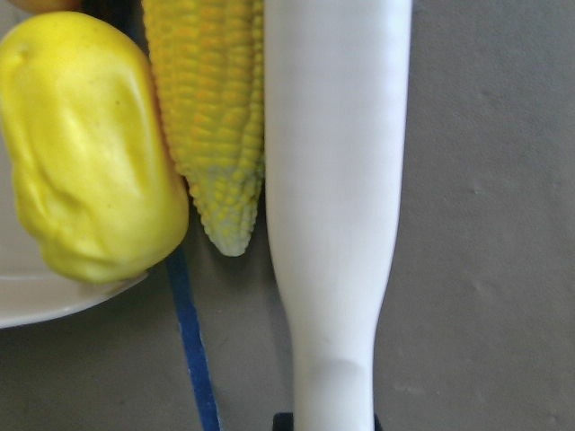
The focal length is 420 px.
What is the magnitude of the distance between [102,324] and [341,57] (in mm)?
170

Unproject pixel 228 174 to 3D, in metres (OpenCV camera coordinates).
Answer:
(-0.019, -0.013, 0.133)

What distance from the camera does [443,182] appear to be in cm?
16.7

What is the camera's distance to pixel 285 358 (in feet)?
0.627

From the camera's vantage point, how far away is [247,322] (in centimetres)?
19.0

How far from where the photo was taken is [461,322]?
0.583 feet

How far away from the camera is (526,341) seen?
0.176 m

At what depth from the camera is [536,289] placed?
0.171m

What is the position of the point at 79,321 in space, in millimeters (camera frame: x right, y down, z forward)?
(-101, 52, 201)

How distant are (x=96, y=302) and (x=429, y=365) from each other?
0.144 metres

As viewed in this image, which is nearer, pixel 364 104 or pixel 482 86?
pixel 364 104

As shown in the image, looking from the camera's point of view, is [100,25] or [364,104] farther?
[100,25]

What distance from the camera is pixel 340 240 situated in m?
0.104

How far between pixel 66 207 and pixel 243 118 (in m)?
0.061

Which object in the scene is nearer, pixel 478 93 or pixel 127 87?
pixel 127 87

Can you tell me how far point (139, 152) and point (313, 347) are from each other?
8.1 centimetres

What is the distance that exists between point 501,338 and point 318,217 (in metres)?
0.122

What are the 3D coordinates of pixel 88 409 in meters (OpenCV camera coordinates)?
(-0.102, 0.100, 0.211)

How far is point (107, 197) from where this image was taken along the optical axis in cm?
12.9

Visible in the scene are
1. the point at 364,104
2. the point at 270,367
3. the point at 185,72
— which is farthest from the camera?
the point at 270,367

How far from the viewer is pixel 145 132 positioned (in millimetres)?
133

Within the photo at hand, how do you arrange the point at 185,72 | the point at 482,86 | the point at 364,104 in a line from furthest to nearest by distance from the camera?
the point at 482,86 > the point at 185,72 > the point at 364,104

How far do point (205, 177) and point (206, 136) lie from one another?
0.014 meters
